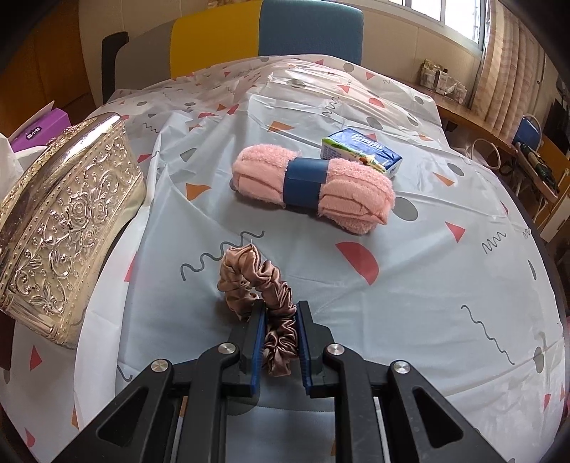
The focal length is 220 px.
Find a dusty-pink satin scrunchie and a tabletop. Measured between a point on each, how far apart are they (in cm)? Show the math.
Dusty-pink satin scrunchie: pixel (257, 285), depth ≈ 10.3 cm
Tabletop: pixel (427, 285), depth ≈ 13.4 cm
Difference across the image ≈ 12.0 cm
Depth difference = 13.4 - 10.3 = 3.1 cm
Distance = sqrt(difference across the image^2 + depth difference^2) = sqrt(12.0^2 + 3.1^2) = 12.4 cm
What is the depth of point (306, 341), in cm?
8.0
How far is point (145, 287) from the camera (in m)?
0.132
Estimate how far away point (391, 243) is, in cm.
15.6
